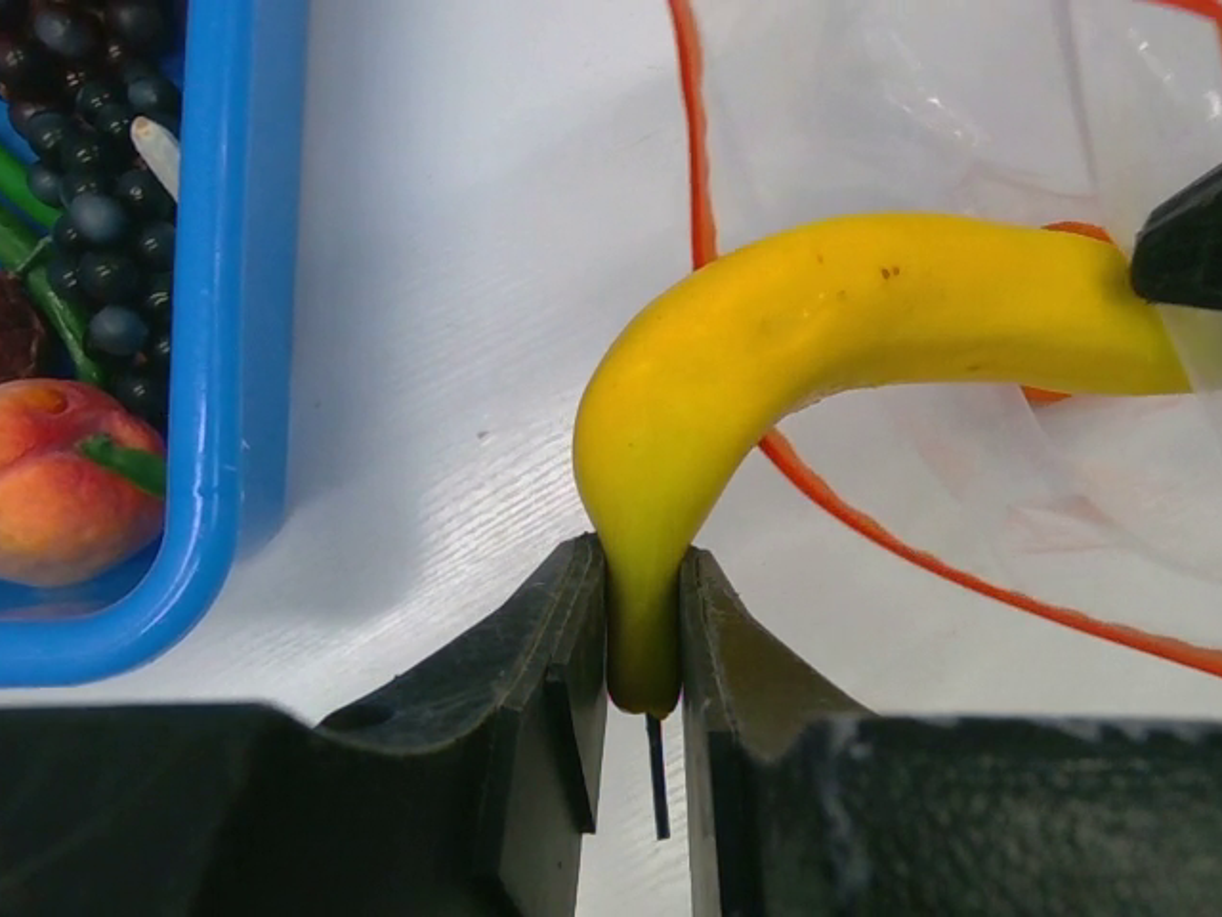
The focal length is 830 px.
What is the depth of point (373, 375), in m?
0.347
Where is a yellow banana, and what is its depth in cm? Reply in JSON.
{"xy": [869, 300], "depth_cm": 14.7}
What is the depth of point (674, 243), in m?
0.362
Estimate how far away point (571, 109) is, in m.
0.366
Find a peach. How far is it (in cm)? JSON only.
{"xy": [31, 514], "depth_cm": 26.6}
